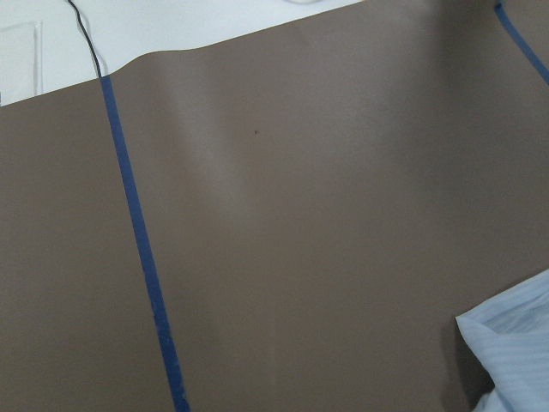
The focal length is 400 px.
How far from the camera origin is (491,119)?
14.12 inches

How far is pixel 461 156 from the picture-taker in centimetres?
34.5

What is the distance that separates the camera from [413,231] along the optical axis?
321mm

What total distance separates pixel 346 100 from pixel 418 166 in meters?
0.091

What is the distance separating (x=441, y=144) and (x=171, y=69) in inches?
10.41

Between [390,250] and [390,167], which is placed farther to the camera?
[390,167]

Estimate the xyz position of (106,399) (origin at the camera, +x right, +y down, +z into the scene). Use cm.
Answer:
(-11.9, 13.6, 28.2)

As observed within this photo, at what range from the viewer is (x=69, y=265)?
0.322 metres

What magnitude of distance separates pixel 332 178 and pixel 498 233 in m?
0.139

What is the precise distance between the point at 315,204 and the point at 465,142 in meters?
0.146

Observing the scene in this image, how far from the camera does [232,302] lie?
0.305 m

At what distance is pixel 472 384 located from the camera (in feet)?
0.903

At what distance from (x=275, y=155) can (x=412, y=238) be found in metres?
0.134

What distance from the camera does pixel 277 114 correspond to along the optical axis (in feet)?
1.215

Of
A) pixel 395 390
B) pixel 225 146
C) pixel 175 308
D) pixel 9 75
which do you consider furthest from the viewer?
pixel 9 75

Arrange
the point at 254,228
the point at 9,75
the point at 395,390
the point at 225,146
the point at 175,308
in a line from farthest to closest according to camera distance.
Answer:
the point at 9,75
the point at 225,146
the point at 254,228
the point at 175,308
the point at 395,390

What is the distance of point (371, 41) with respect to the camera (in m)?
0.399

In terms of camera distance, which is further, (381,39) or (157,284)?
(381,39)

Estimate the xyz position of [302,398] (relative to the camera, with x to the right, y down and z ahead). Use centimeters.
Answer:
(1.9, 13.2, 27.7)

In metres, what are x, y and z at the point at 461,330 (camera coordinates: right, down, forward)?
(0.135, 0.088, 0.290)

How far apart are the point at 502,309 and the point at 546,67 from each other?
24.4 cm

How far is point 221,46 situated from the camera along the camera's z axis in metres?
0.405

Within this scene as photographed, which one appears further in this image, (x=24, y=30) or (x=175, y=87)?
(x=24, y=30)
